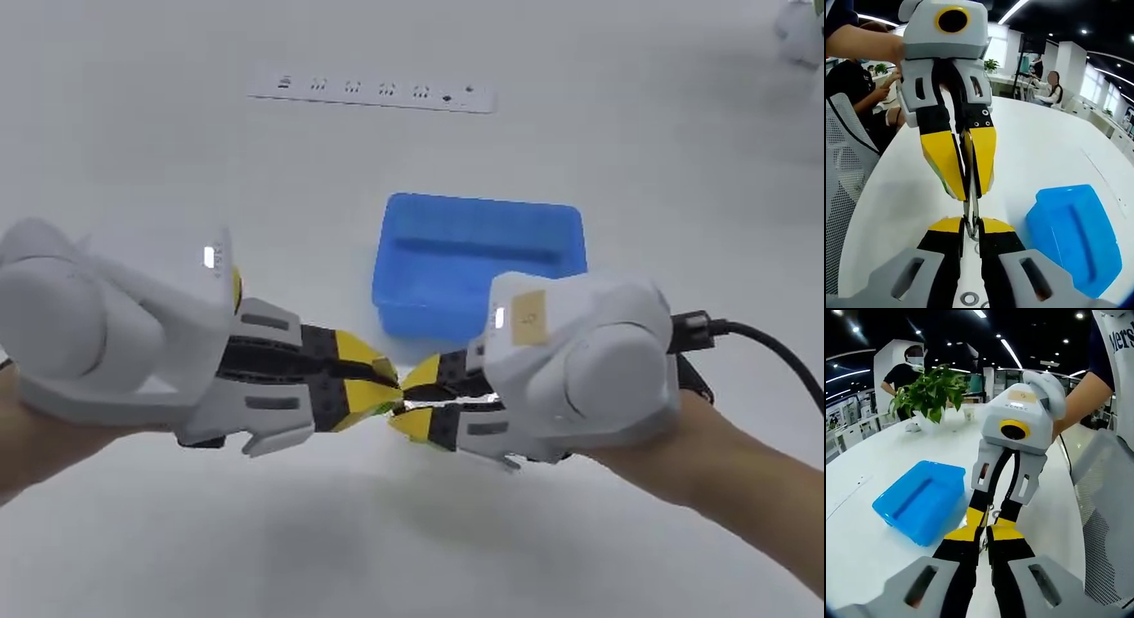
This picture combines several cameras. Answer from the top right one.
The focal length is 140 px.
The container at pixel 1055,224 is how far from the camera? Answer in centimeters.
16.2 cm
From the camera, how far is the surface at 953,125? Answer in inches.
13.9 in
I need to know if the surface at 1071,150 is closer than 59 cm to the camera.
Yes
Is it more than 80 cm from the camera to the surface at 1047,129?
No
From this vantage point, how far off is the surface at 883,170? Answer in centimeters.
19.3 cm
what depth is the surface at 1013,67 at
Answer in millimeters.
3502 mm
